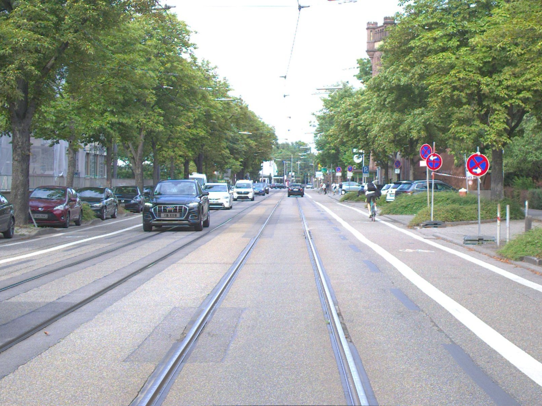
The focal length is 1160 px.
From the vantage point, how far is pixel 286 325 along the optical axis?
12.3 meters

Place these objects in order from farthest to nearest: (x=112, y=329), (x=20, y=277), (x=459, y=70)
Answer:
(x=459, y=70), (x=20, y=277), (x=112, y=329)

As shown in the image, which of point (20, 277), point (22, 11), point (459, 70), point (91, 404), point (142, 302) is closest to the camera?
point (91, 404)

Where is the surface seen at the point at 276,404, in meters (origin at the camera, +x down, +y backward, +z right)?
(1.38, -8.01, 0.04)

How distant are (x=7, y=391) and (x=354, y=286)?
914cm

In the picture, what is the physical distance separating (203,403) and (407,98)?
64307 mm

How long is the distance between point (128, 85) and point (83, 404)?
41160mm

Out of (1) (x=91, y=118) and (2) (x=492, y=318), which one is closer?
(2) (x=492, y=318)

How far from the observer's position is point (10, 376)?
29.7 feet

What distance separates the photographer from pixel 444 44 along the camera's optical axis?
42.9m

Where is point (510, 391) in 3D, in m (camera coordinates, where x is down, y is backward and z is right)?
(1.37, -8.46, 1.75)

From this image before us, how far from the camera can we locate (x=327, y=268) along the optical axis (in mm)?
20730

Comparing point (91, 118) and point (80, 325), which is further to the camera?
point (91, 118)

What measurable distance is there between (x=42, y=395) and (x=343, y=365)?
262 centimetres

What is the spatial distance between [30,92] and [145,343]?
24049 millimetres

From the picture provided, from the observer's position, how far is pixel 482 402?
8.16 m

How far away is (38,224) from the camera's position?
123 feet

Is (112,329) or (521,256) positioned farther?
(521,256)

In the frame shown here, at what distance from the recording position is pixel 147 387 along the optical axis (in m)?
8.65

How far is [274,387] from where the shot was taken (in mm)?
8666

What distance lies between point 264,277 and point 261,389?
9950 mm

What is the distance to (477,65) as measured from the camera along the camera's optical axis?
135 ft

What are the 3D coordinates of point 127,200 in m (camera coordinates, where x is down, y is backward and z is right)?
(-0.12, -60.69, -7.48)
